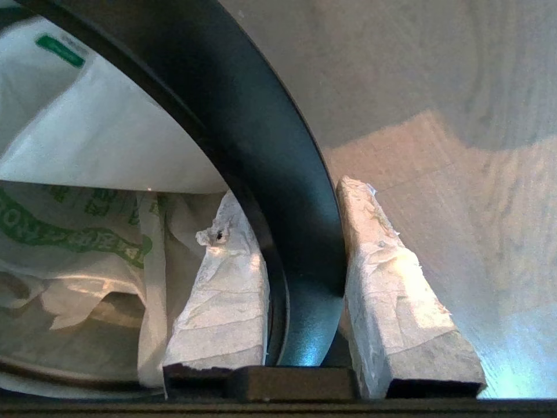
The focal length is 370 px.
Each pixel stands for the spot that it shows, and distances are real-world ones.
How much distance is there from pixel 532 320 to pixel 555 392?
0.716ft

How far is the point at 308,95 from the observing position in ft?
1.329

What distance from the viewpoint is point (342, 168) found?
450mm

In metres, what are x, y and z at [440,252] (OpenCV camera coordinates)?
(0.222, 0.059, 0.518)

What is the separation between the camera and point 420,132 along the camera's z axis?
426 mm

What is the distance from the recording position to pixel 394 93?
40.4cm

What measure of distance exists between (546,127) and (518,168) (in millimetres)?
52

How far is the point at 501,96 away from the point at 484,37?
0.067 meters

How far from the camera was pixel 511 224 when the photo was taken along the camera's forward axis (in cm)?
49.2

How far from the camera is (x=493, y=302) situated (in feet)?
1.865

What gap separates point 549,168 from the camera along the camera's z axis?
1.468 ft

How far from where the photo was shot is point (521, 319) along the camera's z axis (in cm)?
58.8

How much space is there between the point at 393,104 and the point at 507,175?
0.171 m

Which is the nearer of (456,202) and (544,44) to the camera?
(544,44)

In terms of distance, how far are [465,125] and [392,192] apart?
0.357ft

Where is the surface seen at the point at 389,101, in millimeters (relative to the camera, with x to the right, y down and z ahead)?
(120, -116, 408)

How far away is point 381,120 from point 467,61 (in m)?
0.100

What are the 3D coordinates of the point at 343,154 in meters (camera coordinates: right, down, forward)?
(0.076, -0.064, 0.440)

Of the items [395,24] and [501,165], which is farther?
[501,165]

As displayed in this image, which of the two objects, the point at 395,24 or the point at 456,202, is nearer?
the point at 395,24

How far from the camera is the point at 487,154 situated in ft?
1.440
